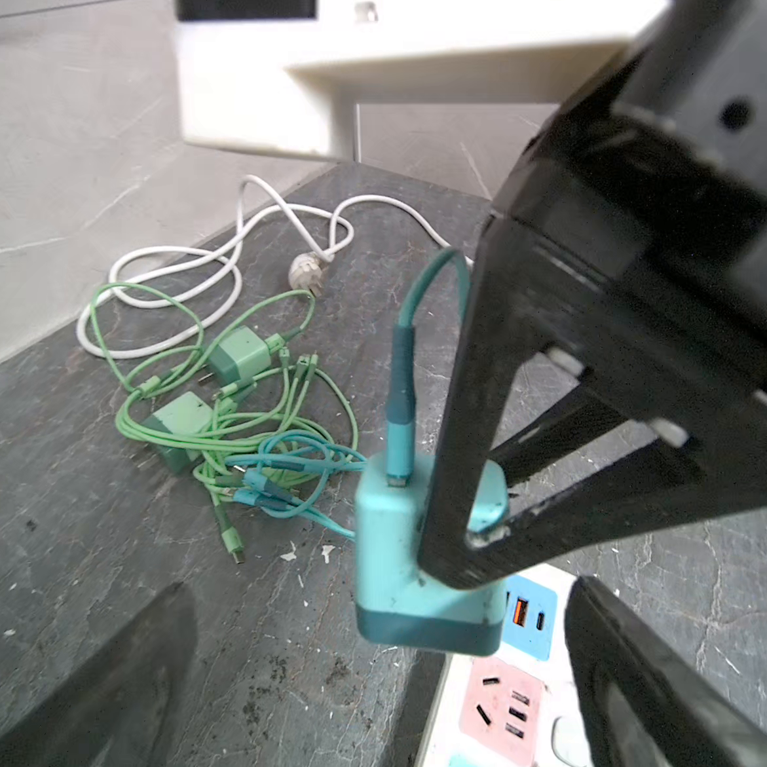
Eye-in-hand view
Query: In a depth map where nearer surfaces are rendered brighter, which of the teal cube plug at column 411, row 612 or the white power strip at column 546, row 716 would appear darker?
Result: The white power strip
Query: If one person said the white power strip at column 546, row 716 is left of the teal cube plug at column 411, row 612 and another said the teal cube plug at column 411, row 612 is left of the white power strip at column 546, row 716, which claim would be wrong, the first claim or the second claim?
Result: The first claim
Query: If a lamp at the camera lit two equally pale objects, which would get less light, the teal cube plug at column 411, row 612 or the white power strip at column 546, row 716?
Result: The white power strip
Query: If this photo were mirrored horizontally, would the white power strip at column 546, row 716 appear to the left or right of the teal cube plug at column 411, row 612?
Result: Left
